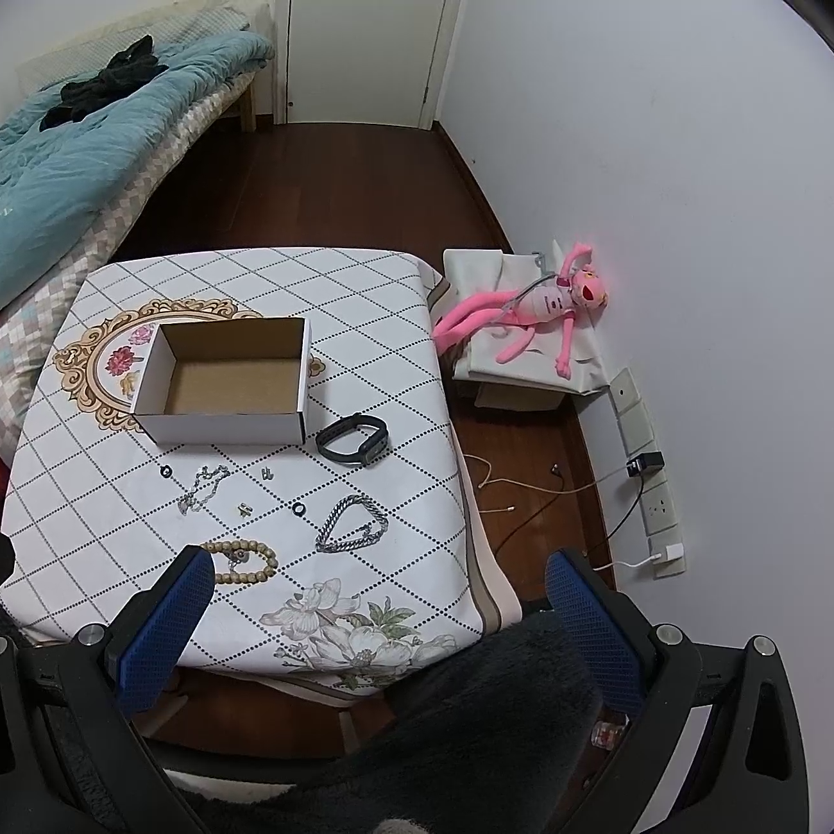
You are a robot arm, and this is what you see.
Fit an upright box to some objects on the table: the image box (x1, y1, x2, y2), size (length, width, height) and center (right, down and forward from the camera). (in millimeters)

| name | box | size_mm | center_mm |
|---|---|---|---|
| black smart watch | [316, 414, 389, 466] | [72, 55, 31] | [-70, 22, 413] |
| white cardboard box | [131, 318, 311, 445] | [190, 137, 69] | [-210, -40, 393] |

